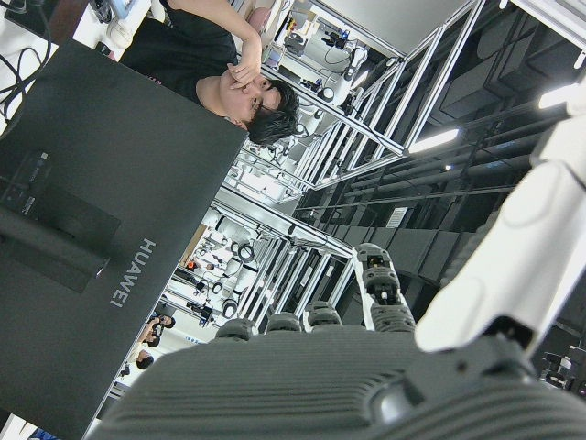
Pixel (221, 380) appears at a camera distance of 8.5 cm.
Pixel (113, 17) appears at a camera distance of 95.8 cm.
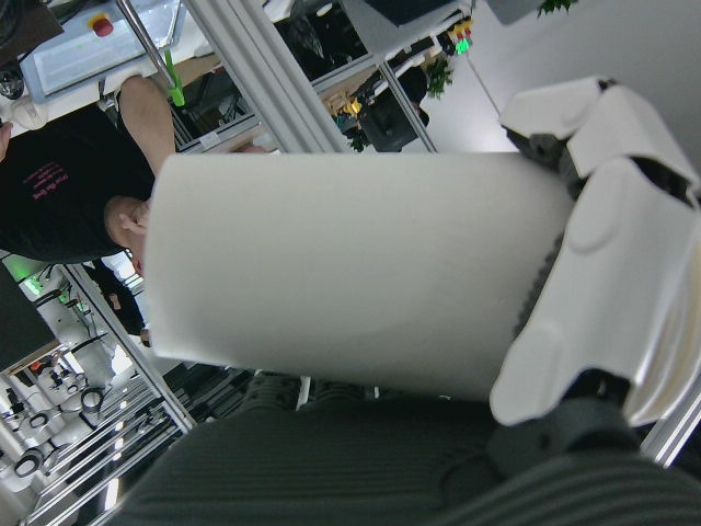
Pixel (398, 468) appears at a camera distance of 8.2 cm.
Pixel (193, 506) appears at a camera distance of 7.8 cm.
